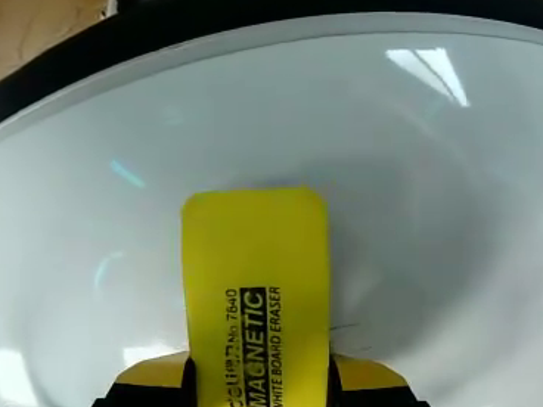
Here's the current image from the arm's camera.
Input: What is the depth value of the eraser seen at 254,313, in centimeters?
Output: Approximately 8.8 centimeters
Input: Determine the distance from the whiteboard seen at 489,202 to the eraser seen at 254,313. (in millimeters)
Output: Approximately 121 millimeters
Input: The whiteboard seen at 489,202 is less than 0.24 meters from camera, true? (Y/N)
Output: Y
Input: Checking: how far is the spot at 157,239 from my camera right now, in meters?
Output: Approximately 0.129 meters
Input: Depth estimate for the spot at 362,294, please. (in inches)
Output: Approximately 4.7 inches
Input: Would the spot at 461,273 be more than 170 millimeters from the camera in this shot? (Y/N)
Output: N
